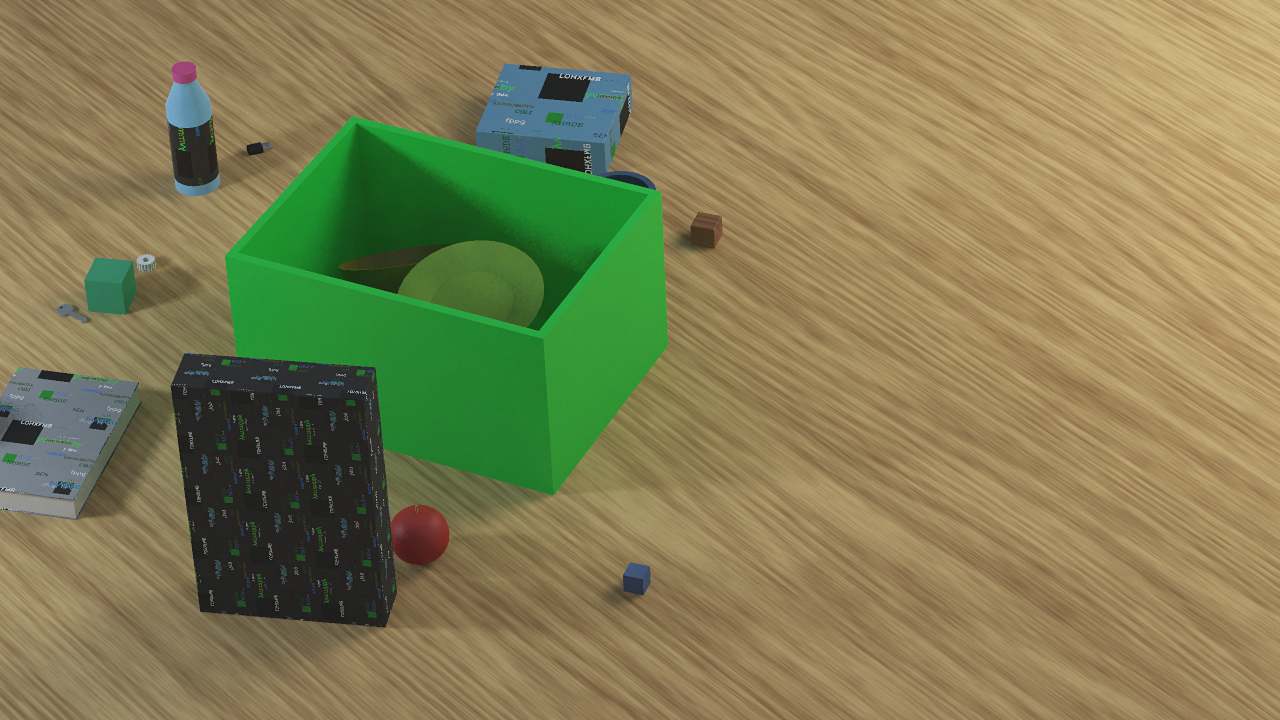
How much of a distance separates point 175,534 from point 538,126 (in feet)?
2.658

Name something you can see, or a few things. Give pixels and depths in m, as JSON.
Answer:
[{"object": "gear", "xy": [146, 263], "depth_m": 5.320}, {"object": "bottle", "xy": [191, 133], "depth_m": 5.389}]

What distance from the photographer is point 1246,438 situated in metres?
4.988

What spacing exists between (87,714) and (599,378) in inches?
28.08

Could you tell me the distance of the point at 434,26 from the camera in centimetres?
572.8

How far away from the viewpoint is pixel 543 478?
194.78 inches

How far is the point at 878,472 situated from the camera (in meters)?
4.966

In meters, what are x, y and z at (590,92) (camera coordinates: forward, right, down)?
(5.504, -0.061, -0.332)

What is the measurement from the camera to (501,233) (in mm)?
5167

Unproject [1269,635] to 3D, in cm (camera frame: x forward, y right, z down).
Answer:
(472.1, 67.1, 29.4)

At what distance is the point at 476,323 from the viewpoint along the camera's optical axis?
4854 mm

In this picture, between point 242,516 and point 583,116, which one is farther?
point 583,116

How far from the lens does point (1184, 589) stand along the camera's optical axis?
478.6 centimetres

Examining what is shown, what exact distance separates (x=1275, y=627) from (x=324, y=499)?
1023mm

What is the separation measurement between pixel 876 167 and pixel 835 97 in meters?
0.162

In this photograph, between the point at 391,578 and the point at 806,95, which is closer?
the point at 391,578

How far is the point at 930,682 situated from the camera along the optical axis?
468.3 centimetres

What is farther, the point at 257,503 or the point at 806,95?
the point at 806,95
